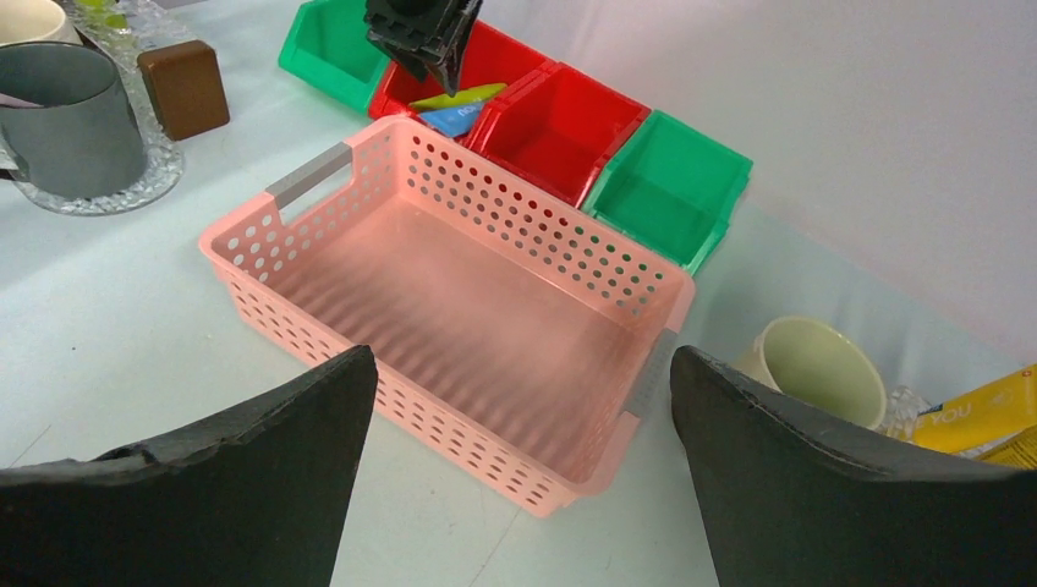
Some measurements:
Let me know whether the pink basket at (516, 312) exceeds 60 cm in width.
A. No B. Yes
A
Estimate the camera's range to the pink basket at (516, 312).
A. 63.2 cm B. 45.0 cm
B
